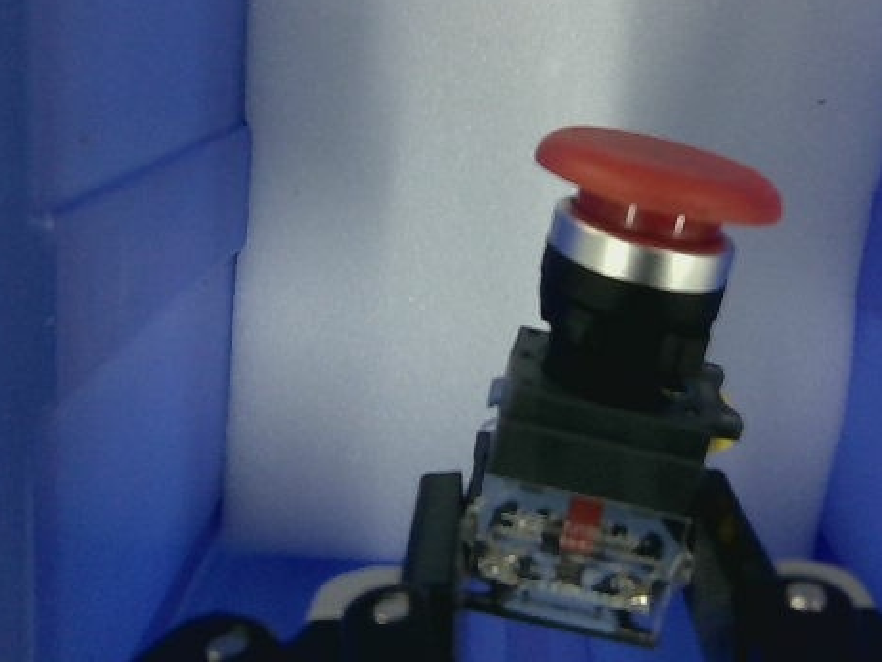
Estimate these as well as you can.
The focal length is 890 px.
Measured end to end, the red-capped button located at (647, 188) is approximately 4.0cm.
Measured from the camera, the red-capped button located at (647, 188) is 13.6cm away.
